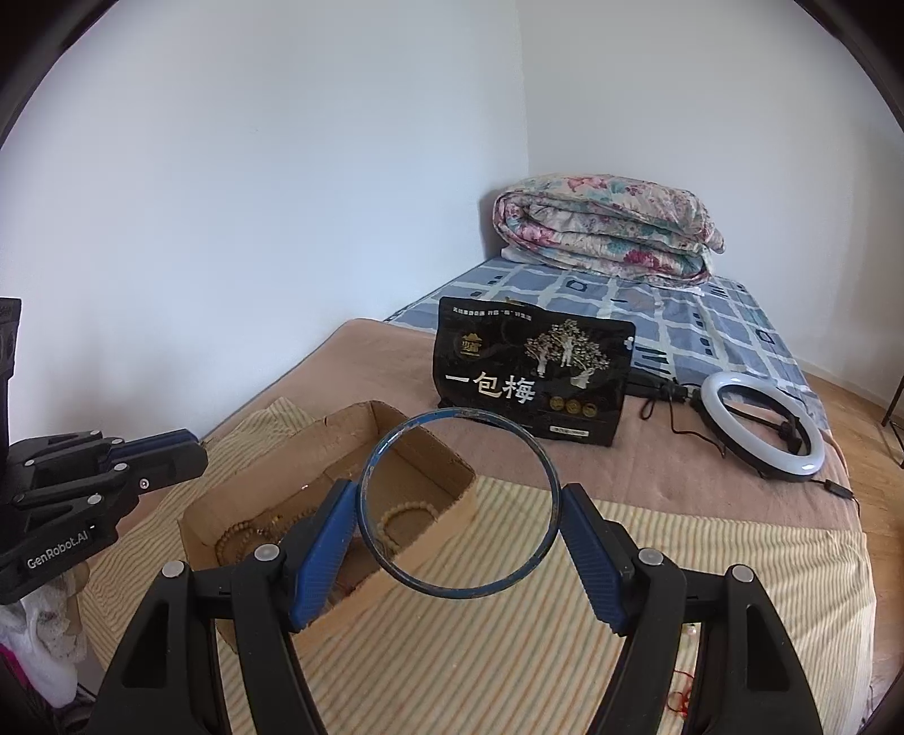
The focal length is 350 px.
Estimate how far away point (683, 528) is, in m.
0.281
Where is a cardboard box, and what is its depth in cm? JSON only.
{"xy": [290, 480], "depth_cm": 34.0}
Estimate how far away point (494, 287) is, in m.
0.906
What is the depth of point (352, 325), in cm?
66.2
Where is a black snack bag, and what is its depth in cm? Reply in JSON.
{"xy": [551, 371], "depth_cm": 39.1}
